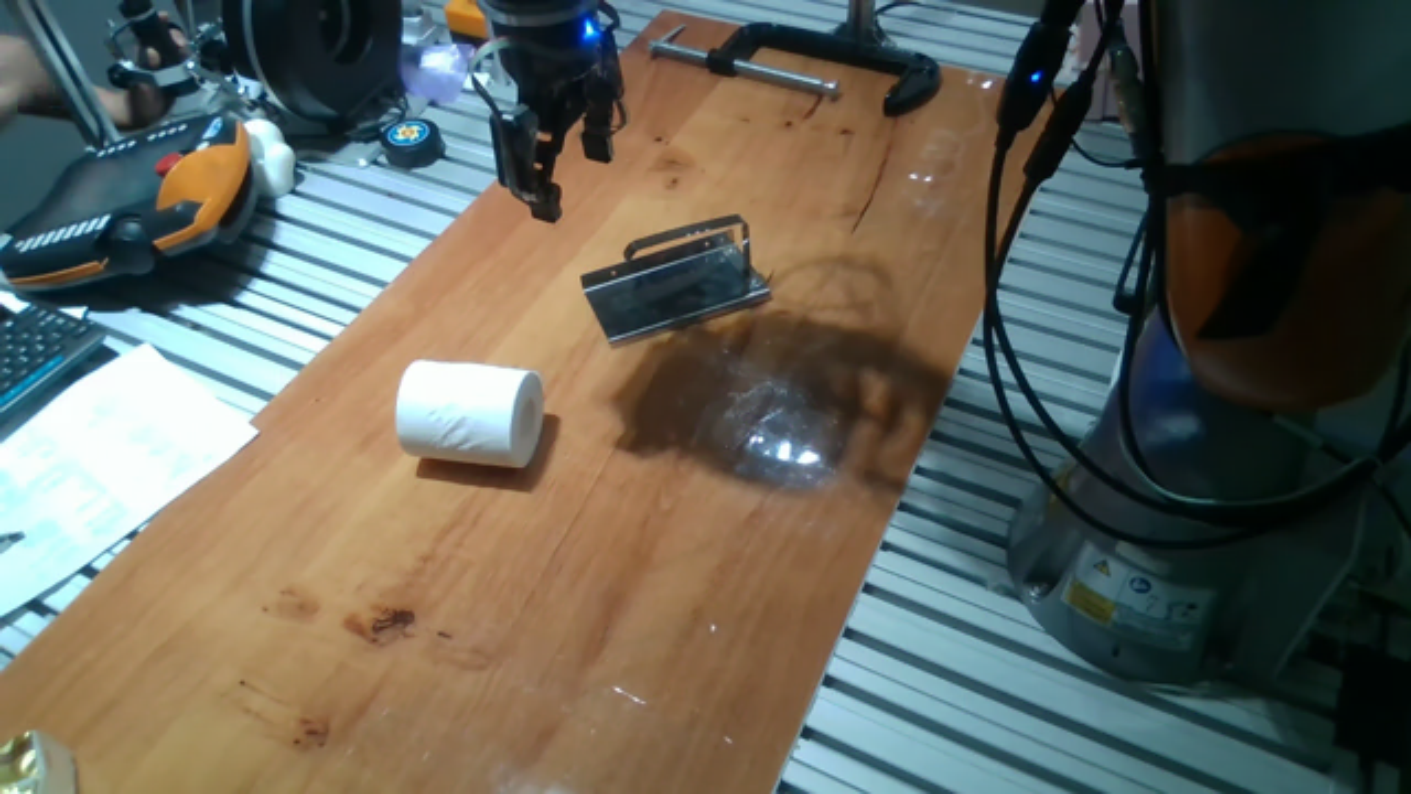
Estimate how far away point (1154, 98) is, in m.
0.505
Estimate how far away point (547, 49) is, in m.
0.708
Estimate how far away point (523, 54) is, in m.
0.714
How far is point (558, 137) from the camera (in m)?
0.764
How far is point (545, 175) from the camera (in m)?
0.772
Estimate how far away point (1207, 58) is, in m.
0.468
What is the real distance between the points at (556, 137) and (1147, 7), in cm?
42.2
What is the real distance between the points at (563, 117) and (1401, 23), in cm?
52.0
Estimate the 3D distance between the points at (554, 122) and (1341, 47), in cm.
50.8
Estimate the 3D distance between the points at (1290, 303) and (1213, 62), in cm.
11.8
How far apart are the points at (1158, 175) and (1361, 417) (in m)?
0.156
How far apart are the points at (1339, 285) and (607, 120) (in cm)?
55.8
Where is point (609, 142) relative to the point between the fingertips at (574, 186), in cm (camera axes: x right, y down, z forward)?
2.8, -3.9, 0.8
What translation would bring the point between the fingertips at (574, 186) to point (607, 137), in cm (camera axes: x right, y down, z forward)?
2.7, -4.1, 0.4
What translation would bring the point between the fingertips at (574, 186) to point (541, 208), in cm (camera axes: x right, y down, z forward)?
-2.0, 2.7, -4.8
